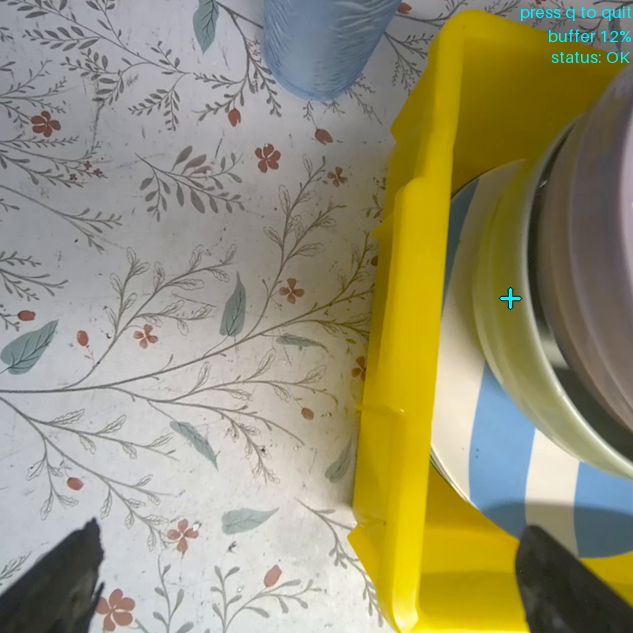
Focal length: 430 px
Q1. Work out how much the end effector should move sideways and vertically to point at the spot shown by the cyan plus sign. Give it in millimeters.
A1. 80 millimeters to the right and 19 millimeters up

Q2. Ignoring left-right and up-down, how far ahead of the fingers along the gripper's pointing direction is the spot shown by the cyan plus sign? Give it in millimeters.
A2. Approximately 83 millimeters

